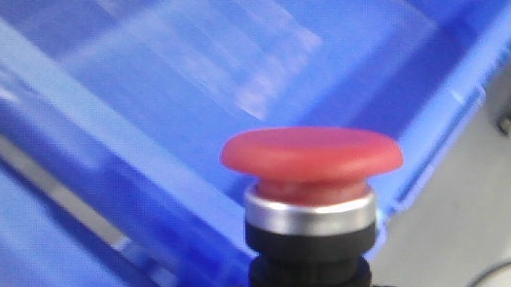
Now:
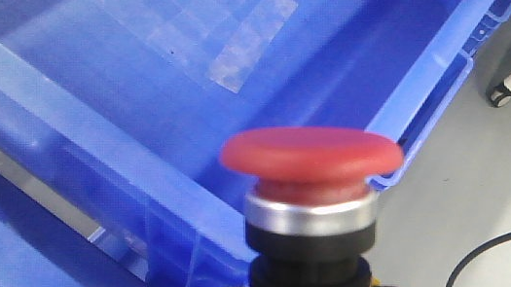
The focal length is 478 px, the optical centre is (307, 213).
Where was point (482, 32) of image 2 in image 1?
[495, 66]
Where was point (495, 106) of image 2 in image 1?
[505, 134]
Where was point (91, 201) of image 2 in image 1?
[135, 218]
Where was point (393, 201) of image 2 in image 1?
[403, 225]
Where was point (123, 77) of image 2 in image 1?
[158, 103]
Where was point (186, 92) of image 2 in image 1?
[215, 119]
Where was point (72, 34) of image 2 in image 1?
[113, 62]
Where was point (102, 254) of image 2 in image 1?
[136, 267]
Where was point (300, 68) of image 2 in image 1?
[321, 98]
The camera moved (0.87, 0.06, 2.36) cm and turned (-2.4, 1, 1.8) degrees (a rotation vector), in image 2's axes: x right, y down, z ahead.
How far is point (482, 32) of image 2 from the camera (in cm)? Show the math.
Same point in image 1: (495, 66)
Lens distortion: small
Without the rotation = (495, 66) rotated by (2.4, -1, -1.8) degrees = (483, 39)
Parallax in y = 39 - 32 = 7 px, too small to triangulate
Estimated depth ≈ 43.3 cm
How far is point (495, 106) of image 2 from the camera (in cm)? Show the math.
Same point in image 1: (505, 134)
Lens distortion: small
Without the rotation = (505, 134) rotated by (2.4, -1, -1.8) degrees = (494, 108)
Parallax in y = 108 - 106 = 2 px, too small to triangulate
Estimated depth ≈ 178.0 cm
